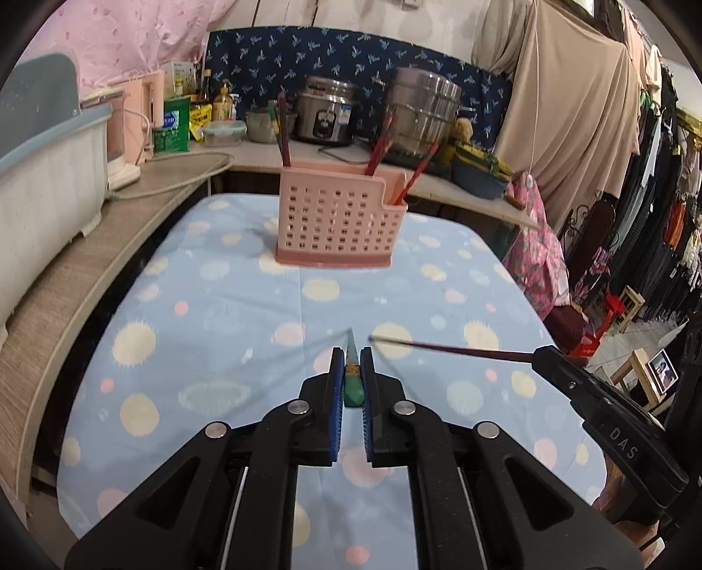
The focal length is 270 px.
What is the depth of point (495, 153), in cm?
104.1
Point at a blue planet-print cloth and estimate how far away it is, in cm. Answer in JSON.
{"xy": [220, 331], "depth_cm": 28.0}
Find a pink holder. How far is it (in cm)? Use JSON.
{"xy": [334, 220], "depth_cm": 36.4}
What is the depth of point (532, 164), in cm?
102.0
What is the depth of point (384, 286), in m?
0.397
